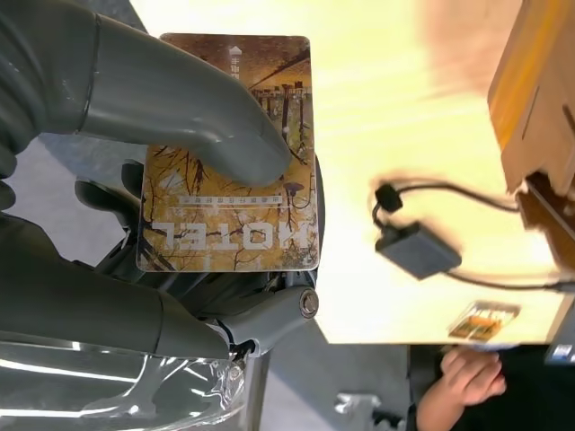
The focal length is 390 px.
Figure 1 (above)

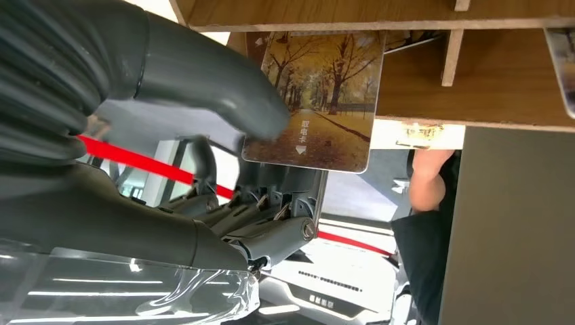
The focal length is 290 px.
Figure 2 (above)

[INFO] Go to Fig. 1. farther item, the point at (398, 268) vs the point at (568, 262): point at (398, 268)
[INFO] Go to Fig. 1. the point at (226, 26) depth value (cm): 25.2
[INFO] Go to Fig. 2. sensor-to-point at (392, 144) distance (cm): 50.4
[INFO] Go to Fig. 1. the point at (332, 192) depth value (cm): 35.9
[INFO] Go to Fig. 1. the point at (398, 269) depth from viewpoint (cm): 43.8
